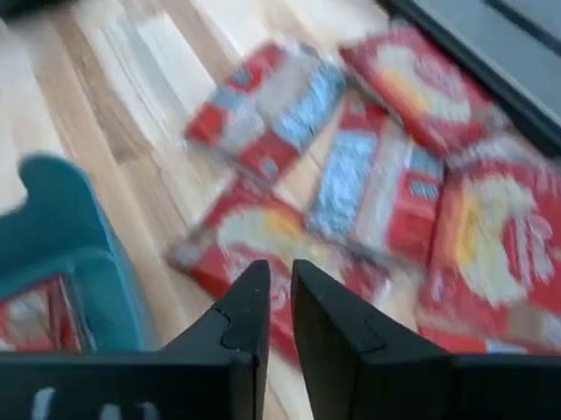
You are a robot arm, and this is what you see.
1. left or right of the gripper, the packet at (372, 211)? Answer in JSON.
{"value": "right"}
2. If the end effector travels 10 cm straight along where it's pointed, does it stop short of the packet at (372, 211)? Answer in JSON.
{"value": true}
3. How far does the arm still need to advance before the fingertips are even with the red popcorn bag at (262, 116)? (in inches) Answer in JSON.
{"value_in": 11.9}
